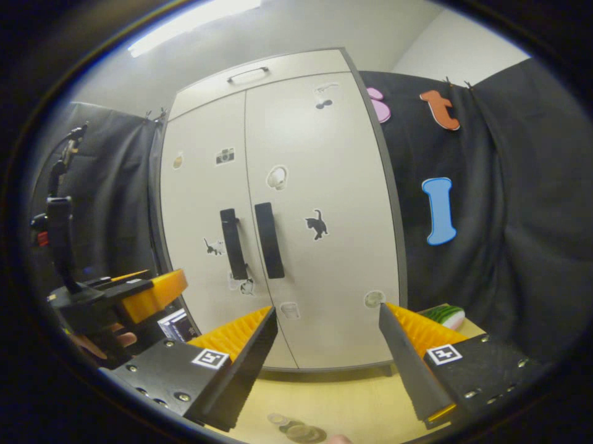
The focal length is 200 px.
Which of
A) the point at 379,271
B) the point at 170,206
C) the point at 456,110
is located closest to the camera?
the point at 379,271

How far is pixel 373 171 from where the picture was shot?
32.2cm

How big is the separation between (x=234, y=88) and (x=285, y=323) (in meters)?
0.641

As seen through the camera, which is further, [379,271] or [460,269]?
[460,269]

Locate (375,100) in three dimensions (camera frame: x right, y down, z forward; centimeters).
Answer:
(31.5, -60.5, 64.7)

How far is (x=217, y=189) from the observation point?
382 mm

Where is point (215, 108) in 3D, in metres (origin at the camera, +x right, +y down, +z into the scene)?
(-0.210, -0.314, 0.380)

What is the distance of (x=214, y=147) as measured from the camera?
1.250 ft

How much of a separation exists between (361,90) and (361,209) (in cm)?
30.0

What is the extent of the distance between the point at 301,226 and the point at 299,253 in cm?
5.6

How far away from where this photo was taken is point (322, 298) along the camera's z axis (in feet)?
1.165

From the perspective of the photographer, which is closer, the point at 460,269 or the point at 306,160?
the point at 306,160

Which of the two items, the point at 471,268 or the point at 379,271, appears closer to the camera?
the point at 379,271

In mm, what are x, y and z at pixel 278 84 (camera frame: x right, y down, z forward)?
(-58, -361, 351)

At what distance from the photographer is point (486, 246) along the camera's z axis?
1.919 feet

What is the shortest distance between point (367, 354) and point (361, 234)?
33.9cm

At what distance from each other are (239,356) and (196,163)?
0.435 m

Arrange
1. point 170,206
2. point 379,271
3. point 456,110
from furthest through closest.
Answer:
point 456,110, point 170,206, point 379,271

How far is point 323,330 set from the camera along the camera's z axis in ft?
1.182

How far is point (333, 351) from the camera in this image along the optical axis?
36.3 cm

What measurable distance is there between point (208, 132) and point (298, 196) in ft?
0.921

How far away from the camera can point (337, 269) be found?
1.133 ft

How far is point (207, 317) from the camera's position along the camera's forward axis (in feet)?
1.334
